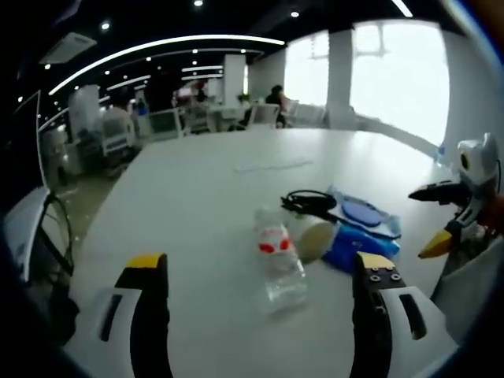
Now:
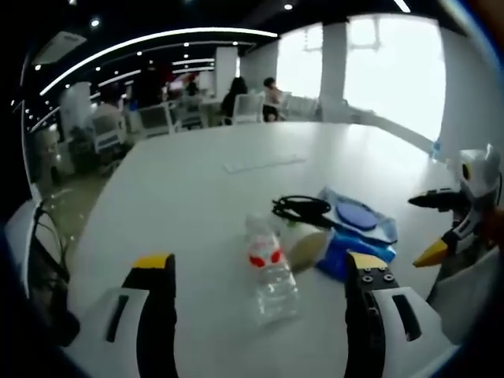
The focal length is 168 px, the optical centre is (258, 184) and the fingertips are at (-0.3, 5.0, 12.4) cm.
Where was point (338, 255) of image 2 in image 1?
[344, 248]
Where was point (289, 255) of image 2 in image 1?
[297, 244]
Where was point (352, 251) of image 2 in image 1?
[360, 251]
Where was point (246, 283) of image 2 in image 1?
[254, 272]
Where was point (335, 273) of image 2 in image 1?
[342, 265]
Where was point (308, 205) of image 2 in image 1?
[315, 199]
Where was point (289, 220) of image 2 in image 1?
[297, 212]
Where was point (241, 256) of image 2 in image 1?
[249, 247]
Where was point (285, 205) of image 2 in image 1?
[293, 201]
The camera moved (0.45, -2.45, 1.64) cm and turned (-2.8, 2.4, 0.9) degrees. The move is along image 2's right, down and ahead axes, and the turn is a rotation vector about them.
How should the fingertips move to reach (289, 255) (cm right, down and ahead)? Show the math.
In image 1: (297, 244)
Lens distortion: too large to triangulate
Estimated depth ≈ 21.1 cm
Right of the camera ≈ 4.2 cm
Down from the camera ≈ 9.7 cm
Offset = (right, down, depth) - fingertips = (4.2, 9.7, 21.1) - (-0.3, 5.0, 12.4) = (4.5, 4.7, 8.7) cm
Between the fingers? no
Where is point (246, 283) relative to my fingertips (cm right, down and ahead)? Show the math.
In image 1: (254, 272)
Lens distortion: too large to triangulate
Estimated depth ≈ 21.5 cm
Right of the camera ≈ -1.8 cm
Down from the camera ≈ 14.5 cm
Offset = (right, down, depth) - fingertips = (-1.8, 14.5, 21.5) - (-0.3, 5.0, 12.4) = (-1.5, 9.5, 9.1) cm
Between the fingers? no
